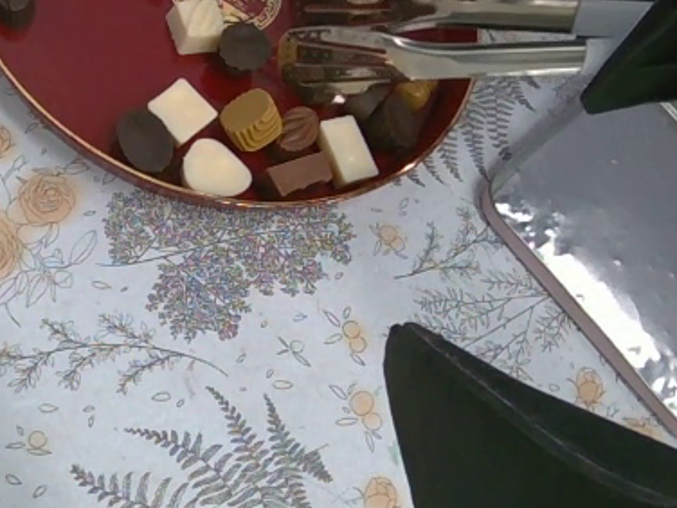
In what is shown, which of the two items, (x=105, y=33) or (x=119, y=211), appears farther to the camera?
(x=105, y=33)

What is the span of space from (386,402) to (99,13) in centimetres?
25.2

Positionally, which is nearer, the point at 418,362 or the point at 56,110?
the point at 418,362

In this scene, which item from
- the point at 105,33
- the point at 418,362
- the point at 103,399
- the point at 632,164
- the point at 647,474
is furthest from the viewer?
the point at 632,164

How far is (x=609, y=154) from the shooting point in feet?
1.680

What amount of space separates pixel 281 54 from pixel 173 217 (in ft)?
0.342

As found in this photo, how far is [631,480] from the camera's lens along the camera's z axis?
82 mm

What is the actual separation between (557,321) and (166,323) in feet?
0.715

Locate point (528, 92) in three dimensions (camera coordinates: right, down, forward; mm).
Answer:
(114, -100, 509)

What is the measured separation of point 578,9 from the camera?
0.399 m

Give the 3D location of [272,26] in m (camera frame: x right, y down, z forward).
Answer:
(-0.038, -0.130, 0.442)

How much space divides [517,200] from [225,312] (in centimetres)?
19.1

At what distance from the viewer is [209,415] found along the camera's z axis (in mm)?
353

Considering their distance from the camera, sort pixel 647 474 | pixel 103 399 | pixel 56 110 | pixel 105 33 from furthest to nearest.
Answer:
1. pixel 105 33
2. pixel 56 110
3. pixel 103 399
4. pixel 647 474

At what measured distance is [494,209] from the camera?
0.460 m

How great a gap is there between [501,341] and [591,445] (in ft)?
1.132

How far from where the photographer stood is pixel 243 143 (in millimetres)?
388

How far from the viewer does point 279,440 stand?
363 mm

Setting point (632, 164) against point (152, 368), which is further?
point (632, 164)

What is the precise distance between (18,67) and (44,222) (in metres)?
0.085

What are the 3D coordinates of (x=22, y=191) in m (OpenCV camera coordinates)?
(-0.151, -0.030, 0.351)

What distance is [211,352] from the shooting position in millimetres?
364

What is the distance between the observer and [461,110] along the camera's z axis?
443mm
